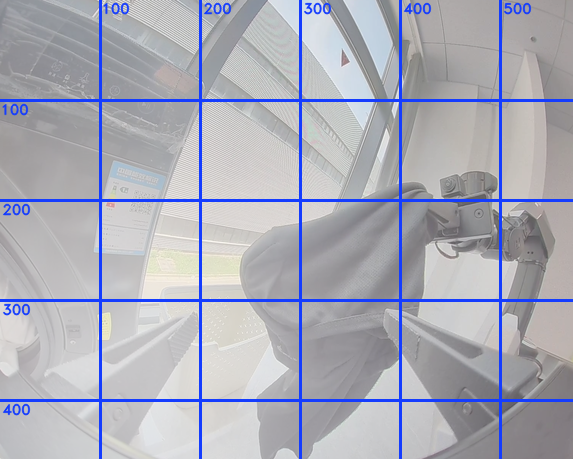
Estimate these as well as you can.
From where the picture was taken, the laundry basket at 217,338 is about 773mm away.
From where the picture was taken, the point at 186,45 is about 475mm away.
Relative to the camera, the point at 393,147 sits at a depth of 1534mm.
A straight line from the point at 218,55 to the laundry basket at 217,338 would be 1075mm long.
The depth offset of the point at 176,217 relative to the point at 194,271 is -162mm.
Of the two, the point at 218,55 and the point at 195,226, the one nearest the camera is the point at 218,55.
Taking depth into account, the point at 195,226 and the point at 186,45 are 700mm apart.
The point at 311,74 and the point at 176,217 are 941mm apart.
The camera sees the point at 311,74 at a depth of 836mm.
